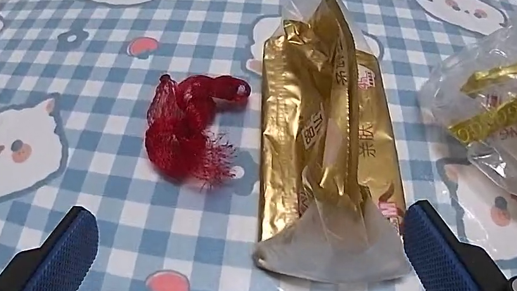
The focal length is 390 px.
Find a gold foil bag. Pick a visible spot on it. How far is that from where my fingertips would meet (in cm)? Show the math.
Where the fingertips would meet: pixel (248, 206), depth ≈ 13.1 cm
Gold foil bag: pixel (332, 193), depth ≈ 13.2 cm
Ahead = object depth - fingertip depth = 13.2 - 13.1 = 0.1 cm
Right of the fingertips ≈ 2.9 cm
Down from the fingertips ≈ -0.4 cm
Distance = √(ahead² + right² + down²) = √(0.1² + 2.9² + (-0.4)²) = 2.9 cm
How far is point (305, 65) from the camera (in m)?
0.23
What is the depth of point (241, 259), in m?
0.19
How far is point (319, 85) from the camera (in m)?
0.22
